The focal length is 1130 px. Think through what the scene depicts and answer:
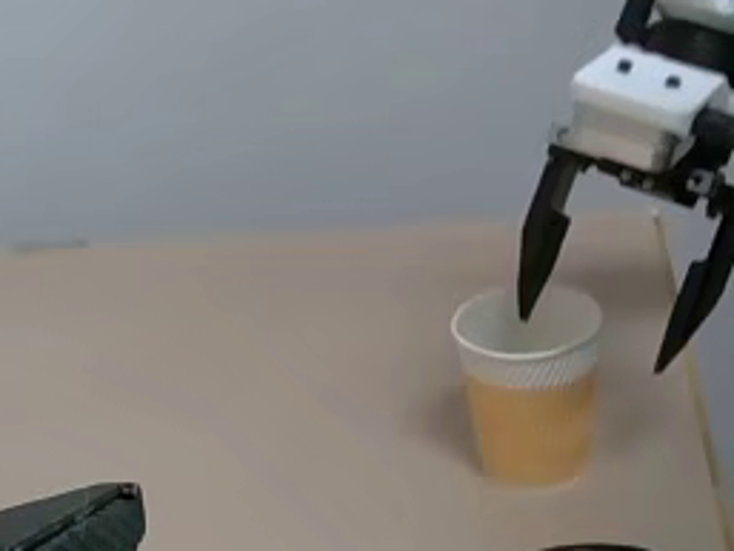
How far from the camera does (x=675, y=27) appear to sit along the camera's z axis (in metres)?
0.484

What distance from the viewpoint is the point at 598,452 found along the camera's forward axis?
1.772ft

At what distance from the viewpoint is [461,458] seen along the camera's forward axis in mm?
552

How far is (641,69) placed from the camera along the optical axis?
0.473 metres

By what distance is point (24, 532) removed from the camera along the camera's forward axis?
0.263 ft

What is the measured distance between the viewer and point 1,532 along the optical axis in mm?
81

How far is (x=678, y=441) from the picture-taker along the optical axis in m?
0.540

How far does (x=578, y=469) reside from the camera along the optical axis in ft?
1.735

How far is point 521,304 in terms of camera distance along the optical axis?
1.759 ft
